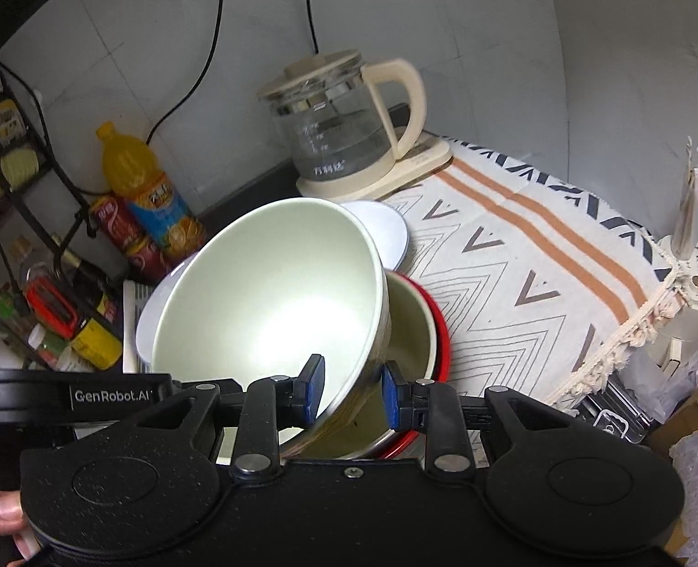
### From the spot at pixel (x=470, y=165), how far is the spot at pixel (x=362, y=104)? [centimeters] Roughly is fine.
It comes to 18 cm.

### Quick one: the spot at pixel (x=362, y=104) or the spot at pixel (x=470, y=165), which is farther out from the camera?
The spot at pixel (x=470, y=165) is deeper.

### Measure the straight-line distance from the spot at pixel (x=572, y=100) to the spot at pixel (x=604, y=220). [centimeters] Roughly is fine.
I'd say 74 cm.

### Given 68 cm, is the spot at pixel (x=197, y=95) nearer the camera than that? True or false?
True.

### Which of these is closer to the viewer: the spot at pixel (x=604, y=220) or the spot at pixel (x=603, y=350)?
Looks like the spot at pixel (x=603, y=350).

### Is the spot at pixel (x=572, y=100) at less than 35 cm from the camera? True or false?
False.

### In this picture, how far from the camera is the spot at pixel (x=534, y=501)? [centimeters] Roughly is fine.
The camera is 4 cm from the spot at pixel (x=534, y=501).

